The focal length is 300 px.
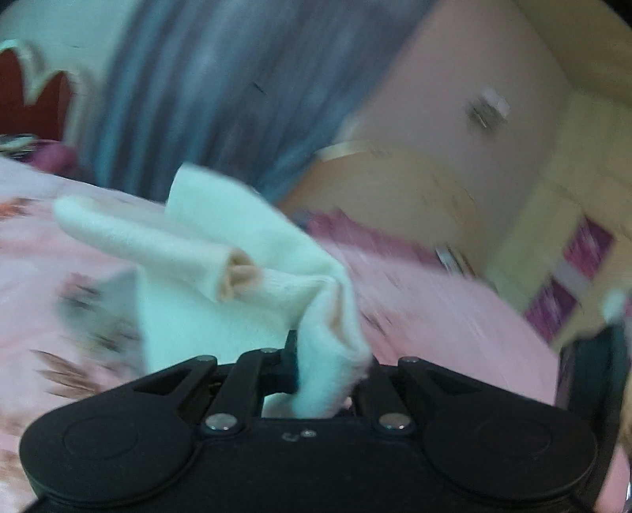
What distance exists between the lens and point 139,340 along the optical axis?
0.224 m

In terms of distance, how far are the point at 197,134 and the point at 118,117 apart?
1.456 ft

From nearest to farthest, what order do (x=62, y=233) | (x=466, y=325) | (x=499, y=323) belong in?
(x=62, y=233) → (x=466, y=325) → (x=499, y=323)

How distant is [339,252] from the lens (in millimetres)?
575

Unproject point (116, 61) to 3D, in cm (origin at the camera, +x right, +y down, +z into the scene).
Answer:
(-94.4, -101.5, 92.6)

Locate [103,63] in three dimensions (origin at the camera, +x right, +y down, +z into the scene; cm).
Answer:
(-105.3, -104.6, 93.3)

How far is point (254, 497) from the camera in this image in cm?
3.9

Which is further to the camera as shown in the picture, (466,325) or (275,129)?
(275,129)

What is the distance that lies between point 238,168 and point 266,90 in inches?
17.03

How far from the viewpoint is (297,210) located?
1.666m

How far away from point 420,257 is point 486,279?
44.33 inches

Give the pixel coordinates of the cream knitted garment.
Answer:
(221, 253)

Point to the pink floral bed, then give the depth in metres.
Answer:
(435, 300), 0.597 metres

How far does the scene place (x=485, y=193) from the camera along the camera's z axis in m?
1.966

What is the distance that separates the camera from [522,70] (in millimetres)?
1452

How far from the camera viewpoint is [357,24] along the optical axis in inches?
45.27

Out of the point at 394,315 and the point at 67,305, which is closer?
the point at 67,305

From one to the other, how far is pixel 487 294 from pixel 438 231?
134.0 centimetres

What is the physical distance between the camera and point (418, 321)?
19.14 inches
